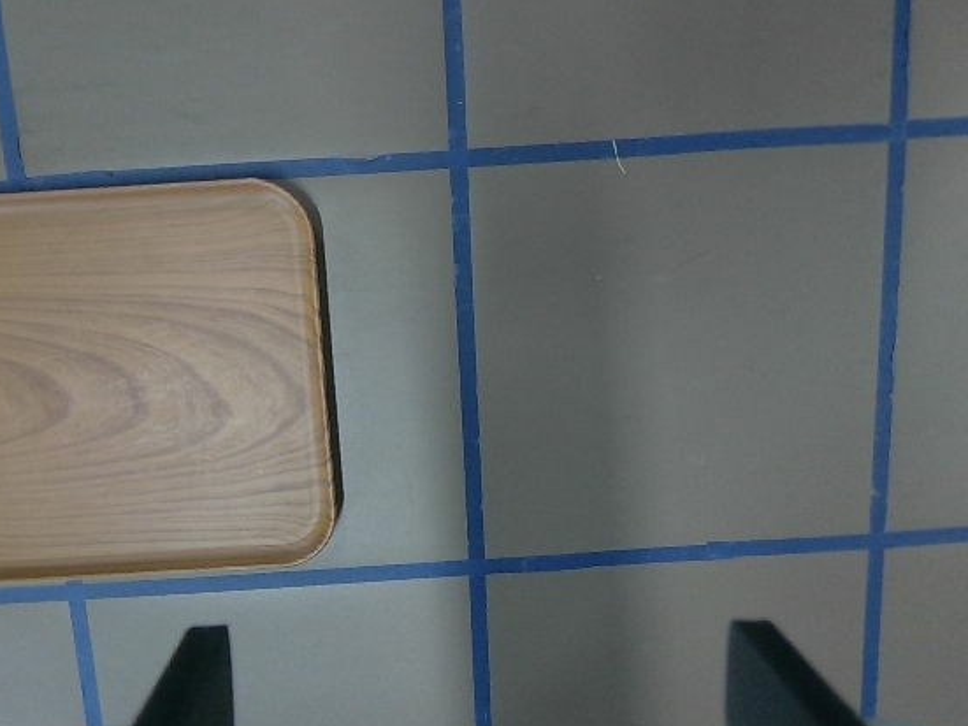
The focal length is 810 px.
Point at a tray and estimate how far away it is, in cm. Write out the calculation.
Position in the image: (86, 387)
Opposite edges: (72, 191), (92, 574)
Span in the image = √((92 - 72)² + (574 - 191)²) = 384 px
Real span ≈ 22.4 cm
Depth = focal length × real span / span in the image = 810 × 22.4 / 384 = 47.2 cm
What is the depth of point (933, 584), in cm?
49.4
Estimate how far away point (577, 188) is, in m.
0.448
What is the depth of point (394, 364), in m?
0.465
